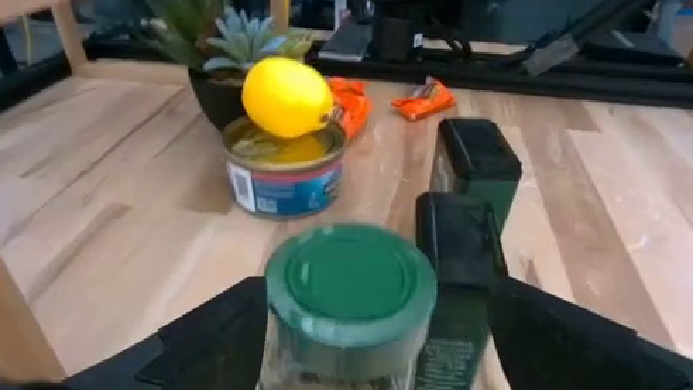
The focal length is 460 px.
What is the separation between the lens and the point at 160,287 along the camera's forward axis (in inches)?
10.07

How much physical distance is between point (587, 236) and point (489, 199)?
5.35 inches

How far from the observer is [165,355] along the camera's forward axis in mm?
65

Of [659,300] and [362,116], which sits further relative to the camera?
[362,116]

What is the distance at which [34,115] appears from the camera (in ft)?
1.459

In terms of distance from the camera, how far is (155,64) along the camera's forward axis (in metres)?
0.564

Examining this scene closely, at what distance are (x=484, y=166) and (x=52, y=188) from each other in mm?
314

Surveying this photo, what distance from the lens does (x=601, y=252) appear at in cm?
30.1

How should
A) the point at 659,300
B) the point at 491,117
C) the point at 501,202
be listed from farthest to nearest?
the point at 491,117
the point at 659,300
the point at 501,202

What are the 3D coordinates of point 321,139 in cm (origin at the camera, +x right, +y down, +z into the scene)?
(-1.8, -3.8, 31.5)

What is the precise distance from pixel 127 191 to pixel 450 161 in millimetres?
242

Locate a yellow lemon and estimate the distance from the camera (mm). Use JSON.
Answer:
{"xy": [287, 98], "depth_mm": 297}

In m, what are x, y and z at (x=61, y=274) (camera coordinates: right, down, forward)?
(-0.171, 0.048, 0.263)

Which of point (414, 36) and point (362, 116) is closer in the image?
point (362, 116)

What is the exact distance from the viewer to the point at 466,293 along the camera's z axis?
15.8cm

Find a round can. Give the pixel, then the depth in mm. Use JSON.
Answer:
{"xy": [282, 174], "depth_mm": 290}

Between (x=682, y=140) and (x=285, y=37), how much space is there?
0.373 metres

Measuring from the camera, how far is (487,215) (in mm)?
190

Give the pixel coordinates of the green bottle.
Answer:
[346,329]

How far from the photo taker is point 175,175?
357 millimetres
